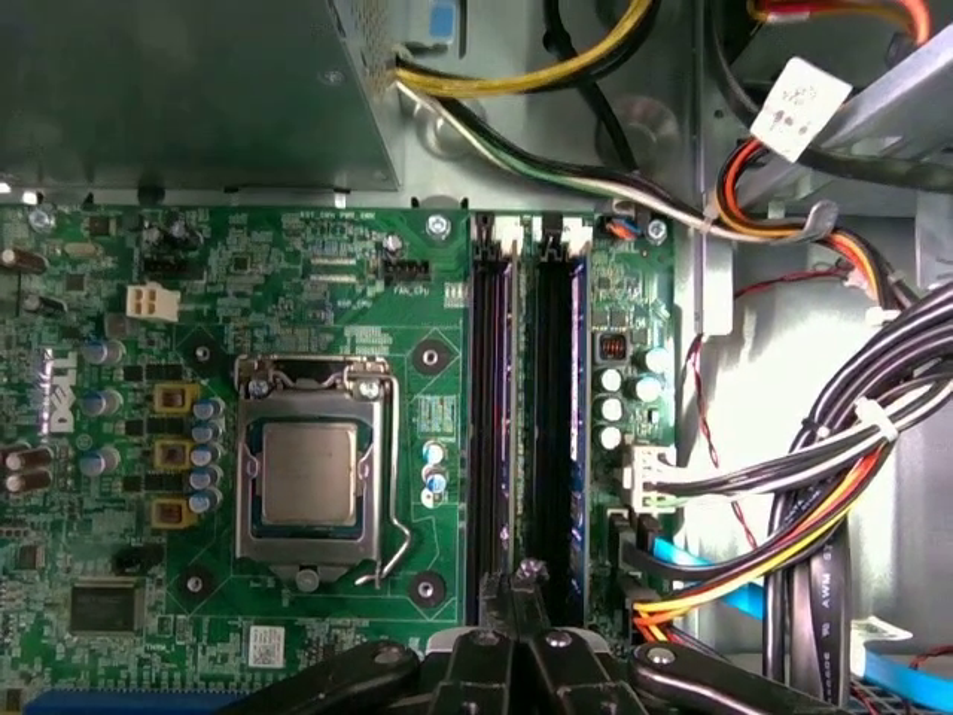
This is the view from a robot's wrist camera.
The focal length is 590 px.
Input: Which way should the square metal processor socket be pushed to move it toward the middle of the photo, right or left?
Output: right
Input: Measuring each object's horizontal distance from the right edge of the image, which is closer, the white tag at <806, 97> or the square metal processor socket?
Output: the white tag
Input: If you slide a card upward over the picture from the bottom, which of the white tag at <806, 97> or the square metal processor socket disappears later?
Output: the white tag
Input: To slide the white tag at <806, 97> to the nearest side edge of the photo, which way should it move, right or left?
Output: right
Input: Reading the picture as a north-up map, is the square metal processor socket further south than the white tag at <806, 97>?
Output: yes
